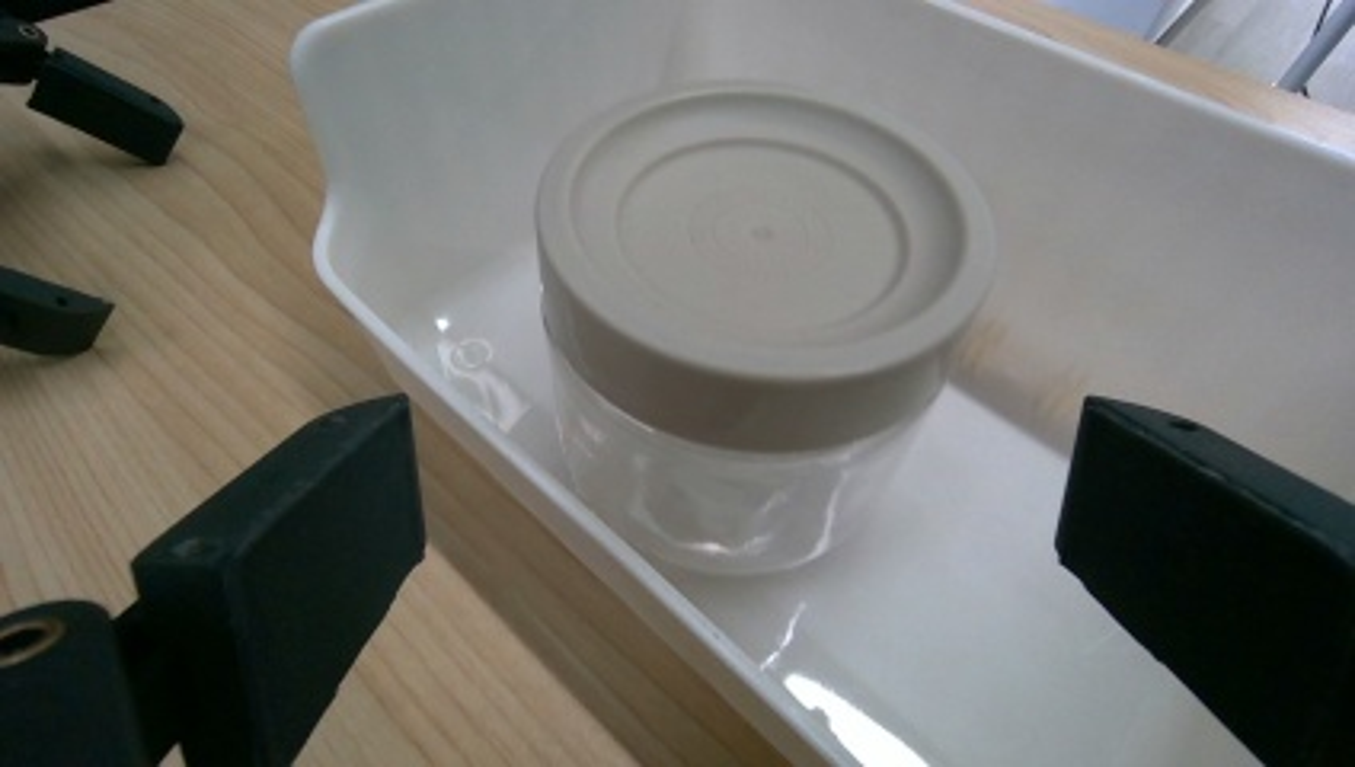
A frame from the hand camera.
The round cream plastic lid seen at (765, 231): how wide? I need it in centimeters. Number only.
7
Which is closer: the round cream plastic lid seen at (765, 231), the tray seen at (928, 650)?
round cream plastic lid
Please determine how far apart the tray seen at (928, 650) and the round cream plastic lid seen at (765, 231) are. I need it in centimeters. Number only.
11
